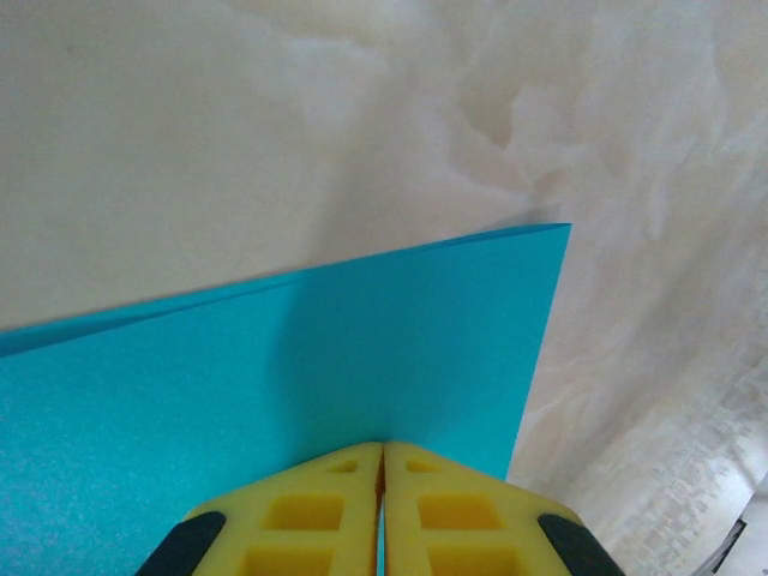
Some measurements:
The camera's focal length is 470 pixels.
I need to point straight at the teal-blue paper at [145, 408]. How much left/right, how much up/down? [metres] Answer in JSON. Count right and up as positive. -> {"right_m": -0.03, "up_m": 0.03}
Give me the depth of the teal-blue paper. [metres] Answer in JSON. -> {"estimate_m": 0.06}
